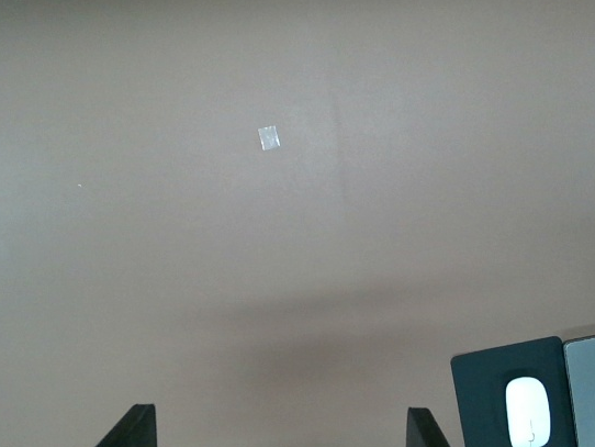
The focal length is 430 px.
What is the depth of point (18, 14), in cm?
57.7
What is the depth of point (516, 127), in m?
0.579
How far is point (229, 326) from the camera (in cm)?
62.7
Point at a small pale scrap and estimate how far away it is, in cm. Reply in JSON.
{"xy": [268, 134], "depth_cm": 59.0}
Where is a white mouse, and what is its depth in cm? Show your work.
Pixel: (527, 398)
Edges: (507, 415), (549, 411)
Size in pixels = √((549 − 507)² + (415 − 411)²) = 42 px
Real size ≈ 6.2 cm
Distance from the camera = focal length × real size / size in pixels = 430 × 6.2 / 42 = 63.5 cm
